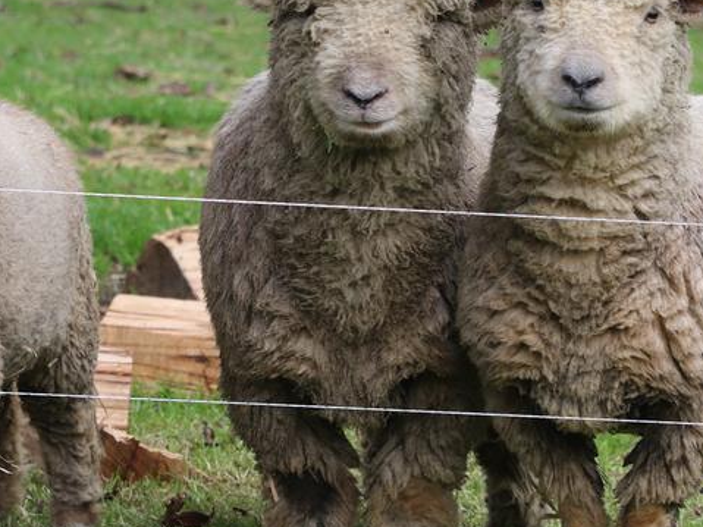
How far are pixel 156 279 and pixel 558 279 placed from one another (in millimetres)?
6415

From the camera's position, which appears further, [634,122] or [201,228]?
[201,228]

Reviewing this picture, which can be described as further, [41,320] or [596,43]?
[41,320]

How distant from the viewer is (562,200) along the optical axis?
10.5 metres

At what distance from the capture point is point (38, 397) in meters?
13.3

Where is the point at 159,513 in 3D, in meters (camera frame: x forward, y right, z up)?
(13.52, -0.69, -0.90)

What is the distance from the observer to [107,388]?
47.6ft

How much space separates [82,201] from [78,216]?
136 millimetres

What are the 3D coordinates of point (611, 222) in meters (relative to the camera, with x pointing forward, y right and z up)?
(10.54, 0.73, 0.12)

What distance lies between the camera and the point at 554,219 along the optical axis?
10.5m

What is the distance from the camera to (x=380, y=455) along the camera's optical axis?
38.0 feet

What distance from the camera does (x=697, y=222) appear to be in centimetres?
1084

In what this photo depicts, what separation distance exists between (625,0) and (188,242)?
6677mm

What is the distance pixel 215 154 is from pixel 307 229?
1.23 metres

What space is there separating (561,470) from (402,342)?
0.61m

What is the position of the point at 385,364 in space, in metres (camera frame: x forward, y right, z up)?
(11.23, 0.10, -0.30)

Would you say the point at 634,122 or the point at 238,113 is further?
the point at 238,113

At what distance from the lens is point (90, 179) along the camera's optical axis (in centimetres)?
1946

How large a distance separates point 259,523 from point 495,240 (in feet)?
8.97

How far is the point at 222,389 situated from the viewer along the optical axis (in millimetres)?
11957

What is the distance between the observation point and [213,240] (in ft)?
39.0
